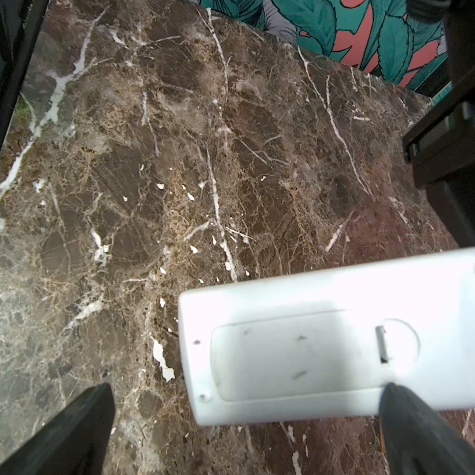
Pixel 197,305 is six inches above the table.
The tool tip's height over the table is six inches.
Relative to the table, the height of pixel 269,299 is six inches.
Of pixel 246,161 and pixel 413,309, pixel 246,161 is lower.
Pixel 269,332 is six inches above the table.
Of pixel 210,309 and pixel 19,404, pixel 19,404 is lower.
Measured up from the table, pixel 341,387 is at six inches.
